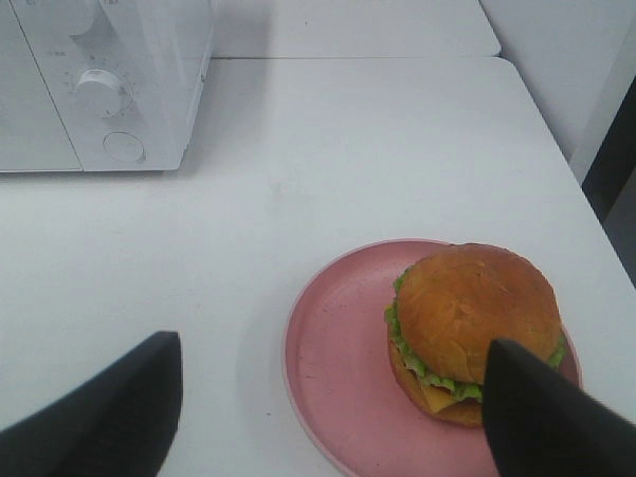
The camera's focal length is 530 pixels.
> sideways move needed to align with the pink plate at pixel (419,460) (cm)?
right 5.5
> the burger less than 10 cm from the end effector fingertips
no
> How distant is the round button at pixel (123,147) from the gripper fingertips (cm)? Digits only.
44.2
